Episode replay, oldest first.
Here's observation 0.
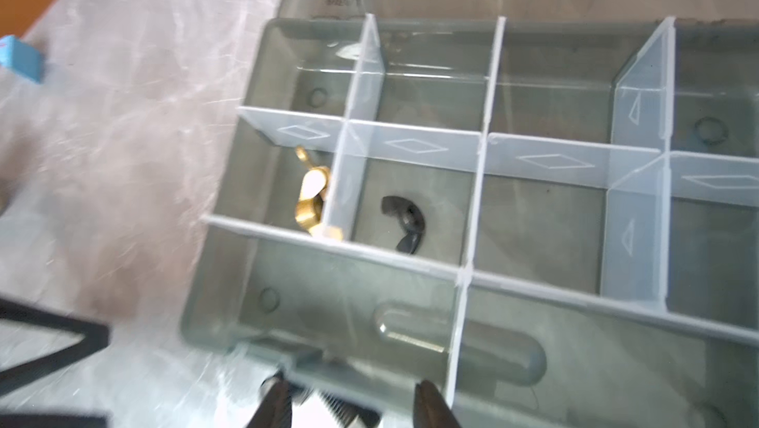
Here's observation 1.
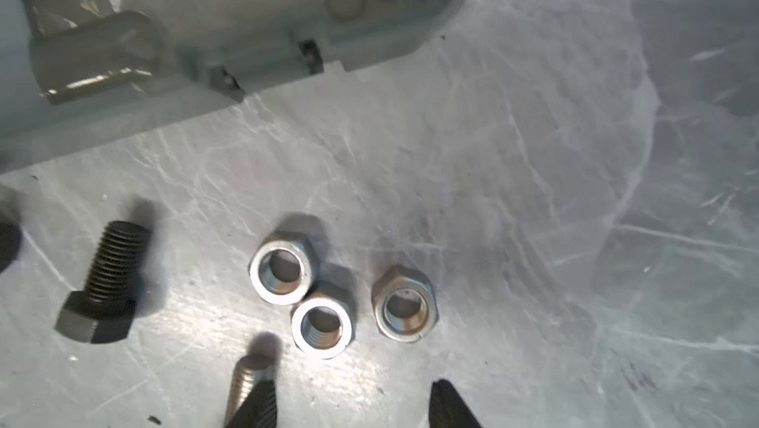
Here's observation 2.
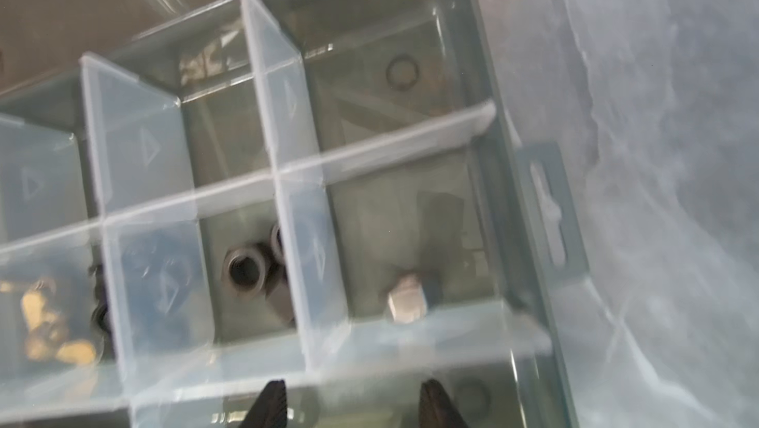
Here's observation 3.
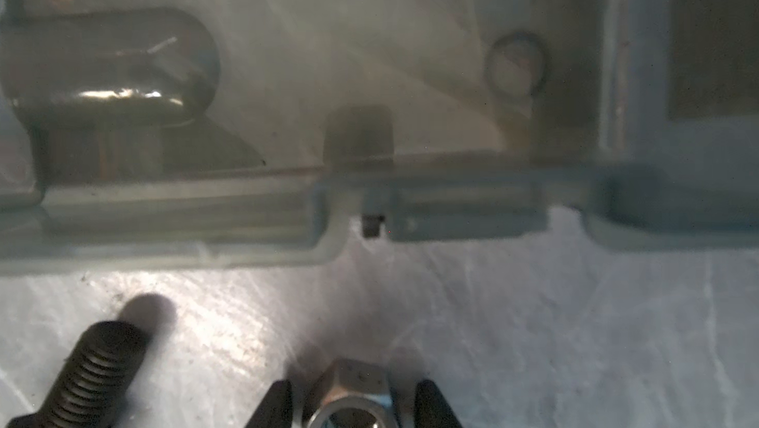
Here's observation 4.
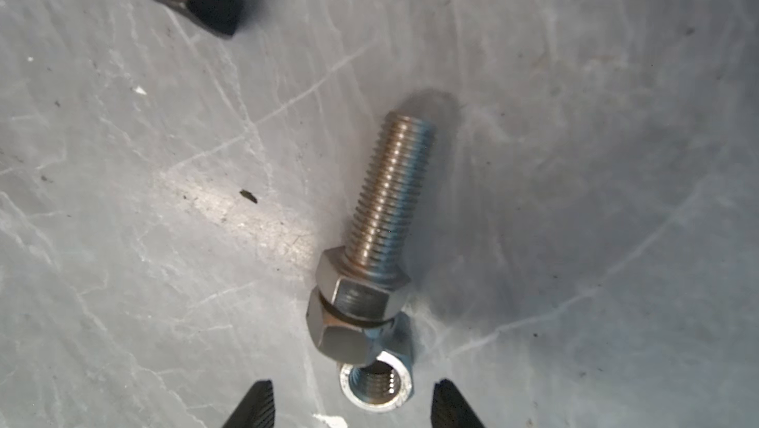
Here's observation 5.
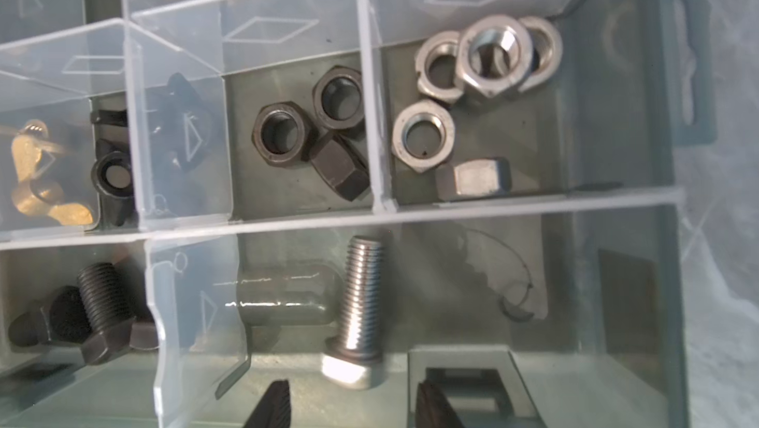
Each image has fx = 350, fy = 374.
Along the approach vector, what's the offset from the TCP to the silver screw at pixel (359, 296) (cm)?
roughly 5 cm
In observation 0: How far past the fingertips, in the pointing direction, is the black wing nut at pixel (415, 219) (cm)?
roughly 13 cm
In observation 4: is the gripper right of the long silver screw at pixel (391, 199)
no
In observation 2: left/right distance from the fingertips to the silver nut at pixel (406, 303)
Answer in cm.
right: 2 cm
